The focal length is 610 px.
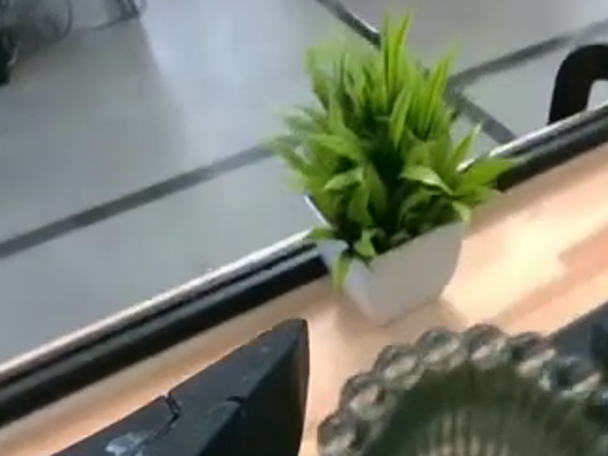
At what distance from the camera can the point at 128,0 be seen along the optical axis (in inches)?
113.66

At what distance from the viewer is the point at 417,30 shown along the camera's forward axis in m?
2.52

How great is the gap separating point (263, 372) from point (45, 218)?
1931mm

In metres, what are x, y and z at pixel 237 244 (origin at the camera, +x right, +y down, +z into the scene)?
(-0.172, 0.047, 1.685)

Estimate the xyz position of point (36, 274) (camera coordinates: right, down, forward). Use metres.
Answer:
(-0.688, 0.126, 1.703)

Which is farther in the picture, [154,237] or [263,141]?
[263,141]

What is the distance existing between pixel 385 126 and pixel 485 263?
14.9 cm

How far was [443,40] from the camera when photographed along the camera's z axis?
8.012 feet

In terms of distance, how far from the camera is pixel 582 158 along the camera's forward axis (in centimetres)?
44.5

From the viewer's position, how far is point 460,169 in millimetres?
286

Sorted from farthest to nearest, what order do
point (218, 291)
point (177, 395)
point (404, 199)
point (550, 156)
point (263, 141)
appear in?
1. point (263, 141)
2. point (550, 156)
3. point (218, 291)
4. point (404, 199)
5. point (177, 395)

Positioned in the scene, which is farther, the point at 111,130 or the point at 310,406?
the point at 111,130

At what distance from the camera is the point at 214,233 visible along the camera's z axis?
173.0 centimetres

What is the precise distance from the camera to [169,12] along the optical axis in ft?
9.37

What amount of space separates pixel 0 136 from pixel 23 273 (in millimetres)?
725

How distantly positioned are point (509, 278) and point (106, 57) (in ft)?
8.17

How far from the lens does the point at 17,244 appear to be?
1811 mm

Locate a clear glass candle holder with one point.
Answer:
[485, 455]
